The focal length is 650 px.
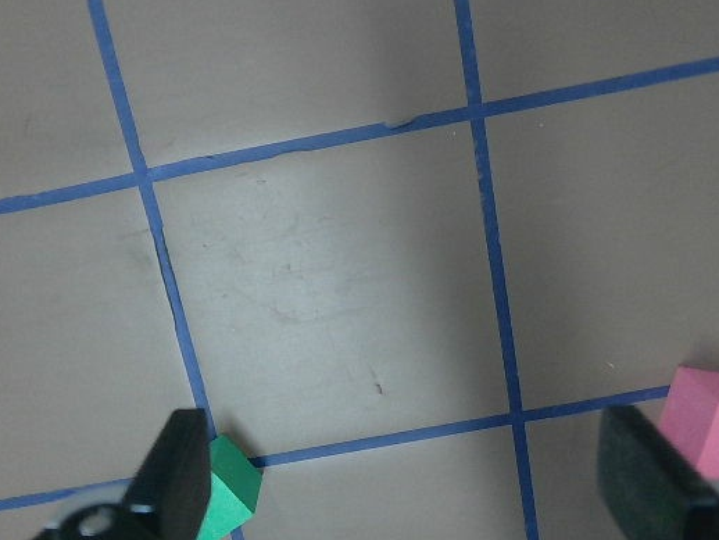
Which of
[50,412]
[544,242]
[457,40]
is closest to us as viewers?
[457,40]

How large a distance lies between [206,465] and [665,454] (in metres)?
0.09

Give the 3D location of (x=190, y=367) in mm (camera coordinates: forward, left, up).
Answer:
(500, 130, -75)

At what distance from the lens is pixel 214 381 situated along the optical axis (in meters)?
0.50

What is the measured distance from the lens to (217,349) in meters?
0.50

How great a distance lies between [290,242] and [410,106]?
5.08 inches

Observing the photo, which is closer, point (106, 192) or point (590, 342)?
point (106, 192)

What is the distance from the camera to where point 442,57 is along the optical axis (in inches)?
17.36

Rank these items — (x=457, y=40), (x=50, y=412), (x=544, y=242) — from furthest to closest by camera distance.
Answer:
(x=50, y=412)
(x=544, y=242)
(x=457, y=40)

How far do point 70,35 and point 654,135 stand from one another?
40.9cm

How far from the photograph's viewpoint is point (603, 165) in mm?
461

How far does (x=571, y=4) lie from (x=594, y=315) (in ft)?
0.73

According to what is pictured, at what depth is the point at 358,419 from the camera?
51.3cm

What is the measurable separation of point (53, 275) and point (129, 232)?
0.07m

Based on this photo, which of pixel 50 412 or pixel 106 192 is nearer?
pixel 106 192

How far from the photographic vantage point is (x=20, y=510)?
0.53m

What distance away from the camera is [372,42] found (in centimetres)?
43.8

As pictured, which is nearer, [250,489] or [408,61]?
[408,61]

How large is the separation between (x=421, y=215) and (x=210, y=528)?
273mm

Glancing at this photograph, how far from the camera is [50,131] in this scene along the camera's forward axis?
1.484ft

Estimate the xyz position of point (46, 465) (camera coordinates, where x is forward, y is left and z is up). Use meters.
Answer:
(0.522, 0.251, -0.157)

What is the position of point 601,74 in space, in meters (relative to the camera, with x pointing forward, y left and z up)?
(0.444, -0.166, 0.134)

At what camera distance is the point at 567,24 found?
0.44 m
